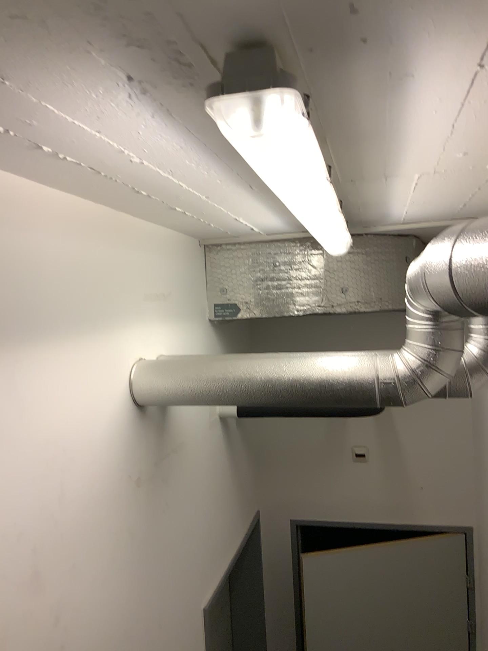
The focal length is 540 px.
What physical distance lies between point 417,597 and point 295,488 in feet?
2.78

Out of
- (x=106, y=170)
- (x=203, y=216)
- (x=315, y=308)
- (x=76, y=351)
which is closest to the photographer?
(x=106, y=170)

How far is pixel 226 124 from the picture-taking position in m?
0.62

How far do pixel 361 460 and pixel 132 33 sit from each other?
9.35 ft

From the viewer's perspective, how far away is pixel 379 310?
9.75 ft

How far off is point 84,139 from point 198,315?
55.2 inches

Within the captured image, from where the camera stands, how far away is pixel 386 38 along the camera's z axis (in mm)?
615

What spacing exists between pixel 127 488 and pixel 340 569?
5.58 feet

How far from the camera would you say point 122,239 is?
1.63 m

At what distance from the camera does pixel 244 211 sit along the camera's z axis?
67.2 inches

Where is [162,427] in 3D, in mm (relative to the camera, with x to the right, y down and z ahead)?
(-276, 374, 1862)

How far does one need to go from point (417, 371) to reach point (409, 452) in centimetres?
178

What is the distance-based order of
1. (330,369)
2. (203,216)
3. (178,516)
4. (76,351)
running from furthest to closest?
(178,516) > (203,216) > (330,369) > (76,351)

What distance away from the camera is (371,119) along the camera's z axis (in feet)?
2.91

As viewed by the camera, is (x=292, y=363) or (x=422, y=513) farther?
(x=422, y=513)

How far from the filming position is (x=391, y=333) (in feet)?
10.0

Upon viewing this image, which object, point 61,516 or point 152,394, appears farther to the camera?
point 152,394

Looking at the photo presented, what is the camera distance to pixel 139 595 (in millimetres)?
1611

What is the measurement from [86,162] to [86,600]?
103 centimetres

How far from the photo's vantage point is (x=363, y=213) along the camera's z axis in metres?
1.87

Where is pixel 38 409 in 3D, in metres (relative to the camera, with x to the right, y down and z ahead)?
(-0.45, 0.20, 1.18)

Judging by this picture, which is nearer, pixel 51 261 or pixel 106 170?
pixel 106 170

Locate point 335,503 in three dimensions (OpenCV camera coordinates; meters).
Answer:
(0.53, 1.06, 3.12)
